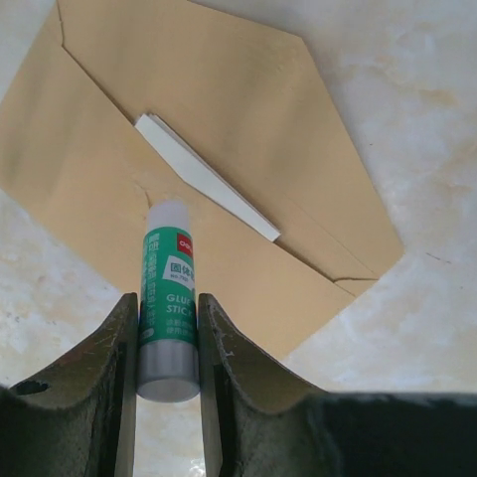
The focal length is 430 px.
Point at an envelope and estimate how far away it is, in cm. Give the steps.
Location: (128, 59)
Edges: (23, 63), (393, 262)
Size in the image = √((393 - 23)² + (262 - 63)²) = 420 px
Physical size ≈ 22.5 cm
Distance from the camera = focal length × physical size / size in the image = 430 × 22.5 / 420 = 23.0 cm
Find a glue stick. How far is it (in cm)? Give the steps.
Location: (160, 300)
Edges: (141, 301), (194, 301)
Size in the image = 194 - 141 = 53 px
Physical size ≈ 1.6 cm
Distance from the camera = focal length × physical size / size in the image = 430 × 1.6 / 53 = 13.0 cm
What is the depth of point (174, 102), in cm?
22.2
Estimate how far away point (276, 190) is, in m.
0.22
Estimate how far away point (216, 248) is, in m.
0.24
